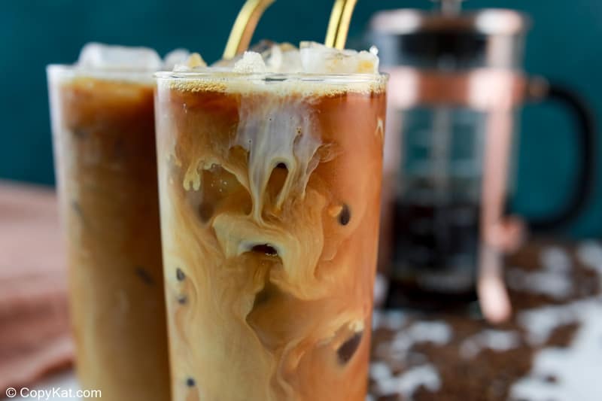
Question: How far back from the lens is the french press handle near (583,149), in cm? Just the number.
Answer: 60.8

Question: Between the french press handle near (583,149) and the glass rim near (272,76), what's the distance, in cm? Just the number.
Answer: 34.2

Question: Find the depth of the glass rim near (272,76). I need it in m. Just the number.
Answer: 0.324

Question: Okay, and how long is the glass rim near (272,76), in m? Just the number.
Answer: 0.079

